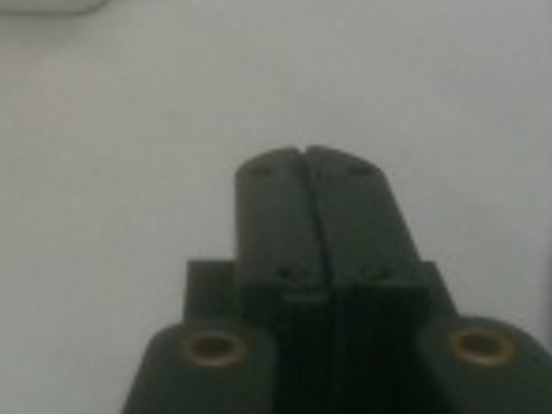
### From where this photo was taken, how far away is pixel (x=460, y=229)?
19.5 cm

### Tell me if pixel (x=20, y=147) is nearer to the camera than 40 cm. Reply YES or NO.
YES

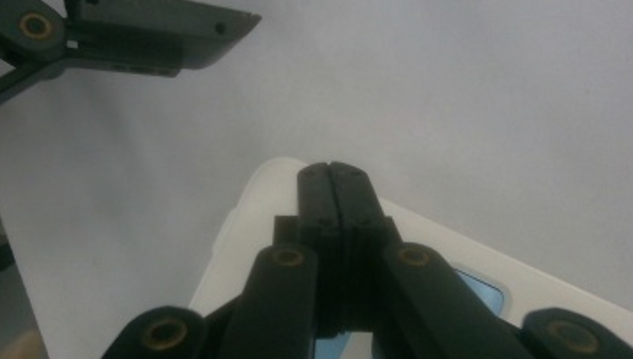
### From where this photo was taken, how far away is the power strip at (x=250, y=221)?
12.2 cm

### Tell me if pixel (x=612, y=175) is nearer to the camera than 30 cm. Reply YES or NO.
YES

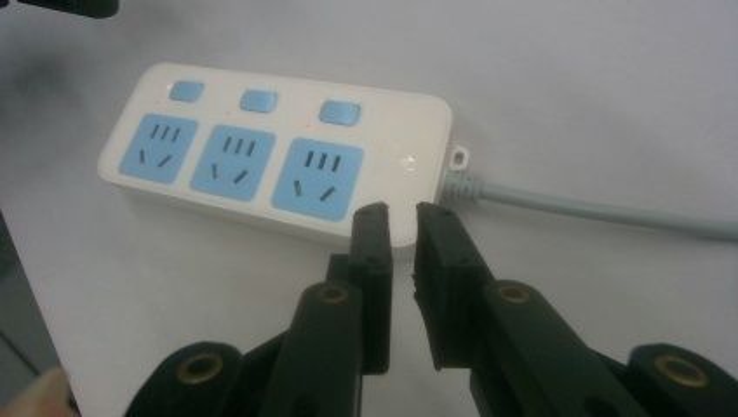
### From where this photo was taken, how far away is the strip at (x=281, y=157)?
16.8 cm

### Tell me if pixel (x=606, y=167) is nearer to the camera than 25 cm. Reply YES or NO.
YES

